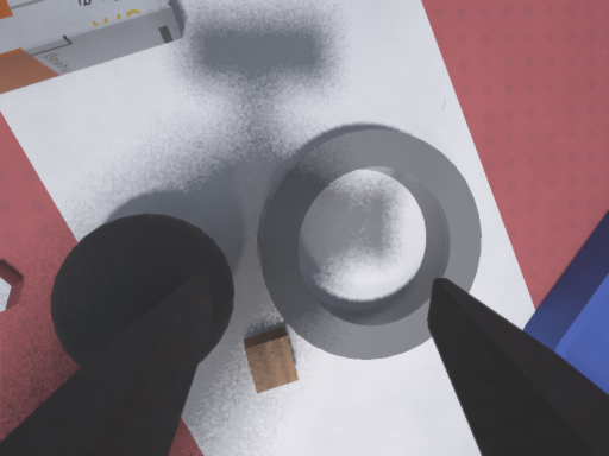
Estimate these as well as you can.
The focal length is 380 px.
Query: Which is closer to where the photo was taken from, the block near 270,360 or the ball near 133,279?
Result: ball
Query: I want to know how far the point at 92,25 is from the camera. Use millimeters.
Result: 139
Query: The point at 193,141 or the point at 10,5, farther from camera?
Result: point at 193,141
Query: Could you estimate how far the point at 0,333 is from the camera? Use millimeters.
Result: 174
